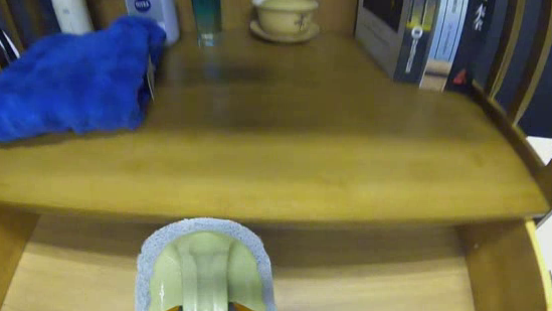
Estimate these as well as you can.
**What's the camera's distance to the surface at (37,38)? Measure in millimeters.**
322

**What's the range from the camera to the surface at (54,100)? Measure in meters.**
0.216

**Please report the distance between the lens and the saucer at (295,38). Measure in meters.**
0.406

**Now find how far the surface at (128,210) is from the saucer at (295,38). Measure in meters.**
0.324

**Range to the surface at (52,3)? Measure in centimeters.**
31.7

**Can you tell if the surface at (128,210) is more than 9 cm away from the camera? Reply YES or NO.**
YES

